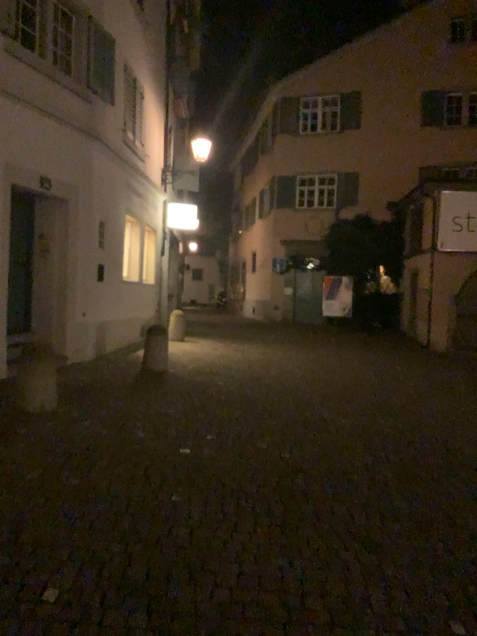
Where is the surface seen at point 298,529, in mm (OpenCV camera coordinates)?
(363, 1305, 3201)

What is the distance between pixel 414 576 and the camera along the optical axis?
2787 mm

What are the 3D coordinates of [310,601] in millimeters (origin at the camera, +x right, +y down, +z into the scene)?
(341, 1354, 2496)

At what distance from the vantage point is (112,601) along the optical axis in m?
2.39

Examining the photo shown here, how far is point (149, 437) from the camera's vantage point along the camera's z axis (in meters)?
4.63

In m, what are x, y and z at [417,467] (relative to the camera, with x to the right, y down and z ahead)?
(1.49, 1.29, 4.43)

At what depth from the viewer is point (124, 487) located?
141 inches

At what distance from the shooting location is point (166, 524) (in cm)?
313

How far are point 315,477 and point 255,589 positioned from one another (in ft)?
5.24

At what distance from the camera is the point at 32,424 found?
15.4ft

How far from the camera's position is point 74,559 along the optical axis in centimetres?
269

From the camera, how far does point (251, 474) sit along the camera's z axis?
402 cm

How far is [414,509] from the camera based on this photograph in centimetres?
362

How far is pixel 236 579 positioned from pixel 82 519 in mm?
1013
